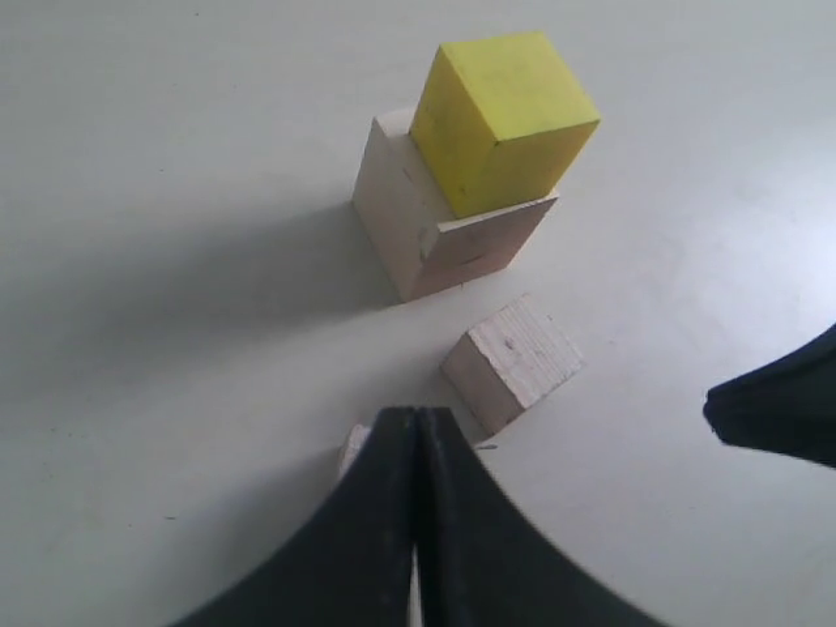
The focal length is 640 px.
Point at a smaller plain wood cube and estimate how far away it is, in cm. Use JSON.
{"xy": [515, 355], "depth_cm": 33.7}
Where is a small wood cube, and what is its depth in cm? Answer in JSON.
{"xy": [431, 251], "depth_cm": 34.2}
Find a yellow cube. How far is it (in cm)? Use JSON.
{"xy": [506, 118], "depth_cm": 28.7}
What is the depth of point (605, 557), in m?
0.349
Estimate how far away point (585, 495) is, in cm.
36.3
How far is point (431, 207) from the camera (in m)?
0.331
